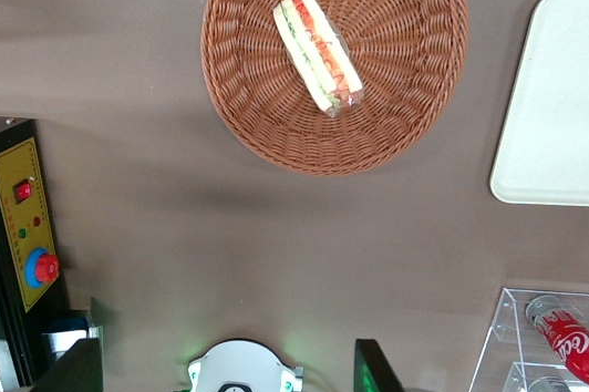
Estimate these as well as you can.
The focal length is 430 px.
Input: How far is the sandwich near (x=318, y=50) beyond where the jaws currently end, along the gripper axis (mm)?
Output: 311
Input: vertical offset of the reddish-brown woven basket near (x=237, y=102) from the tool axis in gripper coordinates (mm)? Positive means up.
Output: 119
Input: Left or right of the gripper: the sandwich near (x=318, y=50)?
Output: right
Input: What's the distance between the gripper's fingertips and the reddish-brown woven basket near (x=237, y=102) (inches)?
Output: 16.2
